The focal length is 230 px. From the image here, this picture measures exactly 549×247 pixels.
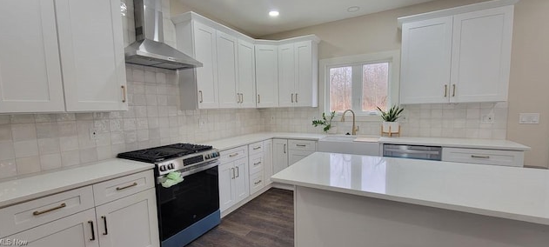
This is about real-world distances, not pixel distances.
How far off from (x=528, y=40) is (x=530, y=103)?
2.38ft

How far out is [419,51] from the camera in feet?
9.30

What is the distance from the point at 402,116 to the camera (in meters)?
3.27

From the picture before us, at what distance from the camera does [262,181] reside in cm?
344

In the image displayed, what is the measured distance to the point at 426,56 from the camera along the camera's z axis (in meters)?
2.80

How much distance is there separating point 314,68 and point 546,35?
8.67ft

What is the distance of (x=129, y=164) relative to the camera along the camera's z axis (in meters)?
1.90

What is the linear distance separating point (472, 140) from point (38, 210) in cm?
406

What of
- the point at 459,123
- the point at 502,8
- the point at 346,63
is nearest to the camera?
the point at 502,8

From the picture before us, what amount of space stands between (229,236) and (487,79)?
3340mm

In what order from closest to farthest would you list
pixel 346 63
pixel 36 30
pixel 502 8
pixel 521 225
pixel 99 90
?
pixel 521 225
pixel 36 30
pixel 99 90
pixel 502 8
pixel 346 63

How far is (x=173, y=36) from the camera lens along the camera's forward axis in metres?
2.73

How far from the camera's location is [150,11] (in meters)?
2.33

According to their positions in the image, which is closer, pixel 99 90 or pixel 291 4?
pixel 99 90

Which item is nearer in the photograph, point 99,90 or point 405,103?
point 99,90

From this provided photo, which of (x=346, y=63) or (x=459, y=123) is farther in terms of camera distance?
(x=346, y=63)

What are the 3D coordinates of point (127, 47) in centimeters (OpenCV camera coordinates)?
(-141, -73, 218)

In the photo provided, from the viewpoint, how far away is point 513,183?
129 centimetres

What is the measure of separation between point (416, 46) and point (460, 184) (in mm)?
2161

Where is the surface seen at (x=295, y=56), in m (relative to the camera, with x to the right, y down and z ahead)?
(0.34, -1.09, 3.69)

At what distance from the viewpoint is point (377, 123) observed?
3443mm

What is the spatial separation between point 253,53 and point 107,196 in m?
2.75

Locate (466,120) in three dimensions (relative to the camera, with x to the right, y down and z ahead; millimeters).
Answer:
(2472, -40, 2937)
